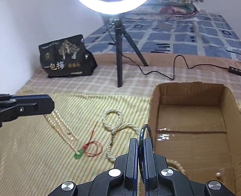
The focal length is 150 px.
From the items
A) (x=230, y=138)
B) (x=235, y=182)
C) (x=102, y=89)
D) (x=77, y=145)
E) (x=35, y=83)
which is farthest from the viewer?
(x=35, y=83)

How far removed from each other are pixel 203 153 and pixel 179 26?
0.865 m

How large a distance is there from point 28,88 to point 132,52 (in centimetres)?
47.9

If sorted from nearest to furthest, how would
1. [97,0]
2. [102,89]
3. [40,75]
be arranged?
[97,0] → [102,89] → [40,75]

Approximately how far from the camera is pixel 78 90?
485 millimetres

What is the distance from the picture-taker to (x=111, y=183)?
70 mm

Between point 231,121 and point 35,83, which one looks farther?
point 35,83

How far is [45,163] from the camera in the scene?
30.7cm

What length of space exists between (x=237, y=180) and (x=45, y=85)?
26.35 inches

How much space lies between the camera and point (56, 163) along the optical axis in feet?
0.985

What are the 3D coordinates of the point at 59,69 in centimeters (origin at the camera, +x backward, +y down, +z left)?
(-56.2, -11.3, 24.4)

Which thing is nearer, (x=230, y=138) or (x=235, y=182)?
(x=235, y=182)

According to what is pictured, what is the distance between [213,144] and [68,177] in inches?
11.85

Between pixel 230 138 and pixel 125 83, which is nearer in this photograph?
pixel 230 138

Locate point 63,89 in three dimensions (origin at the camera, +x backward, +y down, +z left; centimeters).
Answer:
(-51.2, -3.0, 20.3)

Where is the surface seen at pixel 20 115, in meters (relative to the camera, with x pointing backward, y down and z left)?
(-0.129, 0.016, 0.101)

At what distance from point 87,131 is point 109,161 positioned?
0.098m

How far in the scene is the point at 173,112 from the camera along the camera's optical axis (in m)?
0.330

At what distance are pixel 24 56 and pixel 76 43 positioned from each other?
0.334 metres

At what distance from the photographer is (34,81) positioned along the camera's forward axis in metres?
0.622

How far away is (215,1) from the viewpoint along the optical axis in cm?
104.2

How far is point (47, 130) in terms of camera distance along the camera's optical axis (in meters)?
0.383

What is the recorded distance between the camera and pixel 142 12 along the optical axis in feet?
3.300
